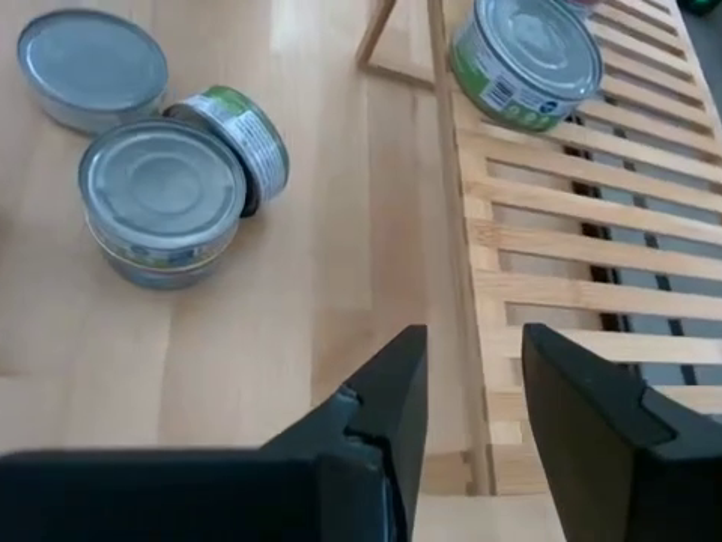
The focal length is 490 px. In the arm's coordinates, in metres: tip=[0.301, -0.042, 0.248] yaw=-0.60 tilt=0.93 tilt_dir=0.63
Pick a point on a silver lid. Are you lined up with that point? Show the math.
Silver lid: pixel (89, 57)
Going straight down, the gripper lands at: (274, 474)
Offset right in the picture ≈ -0.169 m
Offset up in the picture ≈ 0.252 m
Picture right, in the arm's axes = (cos(yaw), sin(yaw)) = (cos(-0.60), sin(-0.60)) = (0.825, -0.565)
Picture up, in the arm's axes = (-sin(yaw), cos(yaw)) = (0.565, 0.825)
Move = offset right × picture right + offset up × picture up = -0.169 × (0.825, -0.565) + 0.252 × (0.565, 0.825) = (0.003, 0.303) m
New position = tip + move = (0.301, -0.042) + (0.003, 0.303) = (0.304, 0.261) m
Distance to move = √(0.003² + 0.303²) = 0.303 m
Lined up (within 0.02 m)? 0.303 ≥ 0.02, so no
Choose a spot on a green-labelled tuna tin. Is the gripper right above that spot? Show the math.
Green-labelled tuna tin: pixel (527, 62)
Going straight down, the gripper lands at: (274, 474)
Offset right in the picture ≈ 0.069 m
Offset up in the picture ≈ 0.184 m
Picture right, in the arm's axes = (cos(yaw), sin(yaw)) = (cos(-0.60), sin(-0.60)) = (0.825, -0.565)
Picture up, in the arm's axes = (-sin(yaw), cos(yaw)) = (0.565, 0.825)
Move = offset right × picture right + offset up × picture up = 0.069 × (0.825, -0.565) + 0.184 × (0.565, 0.825) = (0.161, 0.113) m
New position = tip + move = (0.301, -0.042) + (0.161, 0.113) = (0.462, 0.071) m
Distance to move = √(0.161² + 0.113²) = 0.197 m
Lined up (within 0.02 m)? 0.197 ≥ 0.02, so no
